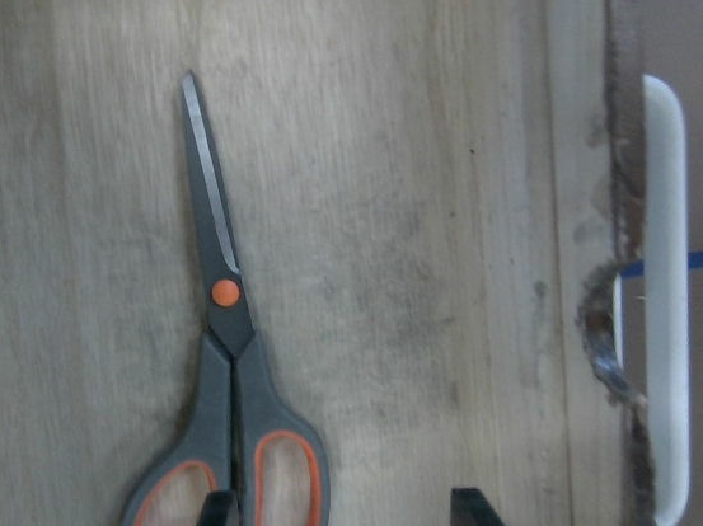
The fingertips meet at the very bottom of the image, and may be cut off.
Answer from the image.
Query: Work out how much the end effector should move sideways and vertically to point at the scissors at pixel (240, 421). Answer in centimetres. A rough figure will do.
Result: 3 centimetres left, then 1 centimetre up
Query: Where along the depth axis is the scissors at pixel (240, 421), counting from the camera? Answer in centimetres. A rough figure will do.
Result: around 22 centimetres
